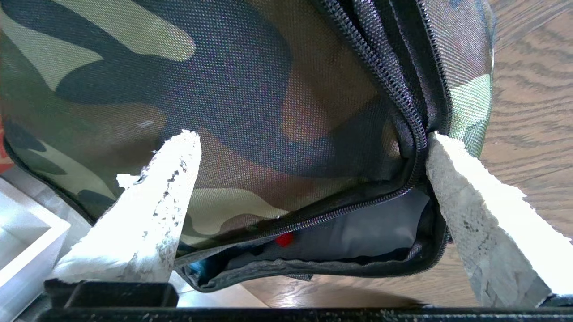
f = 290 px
What distance is point (x=536, y=74) from the camera at?
(A) 8.2 inches (B) 3.9 inches (C) 17.1 inches
(A) 8.2 inches
how far away is point (x=532, y=45) from point (x=536, y=74)
Answer in inches.
0.9 inches.
Could you estimate how far point (x=437, y=298) is from the camera?
(A) 71.1 inches (B) 34.4 inches (C) 147.0 inches (D) 16.6 inches
(D) 16.6 inches
Where along the depth axis is point (x=538, y=60), counting from the camera?
(A) 8.0 inches (B) 32.9 inches (C) 12.8 inches (D) 20.5 inches
(A) 8.0 inches
what is the distance from camera to point (x=343, y=289) minus the distance to point (x=536, y=120)
(A) 11.2 inches (B) 20.9 inches
(A) 11.2 inches
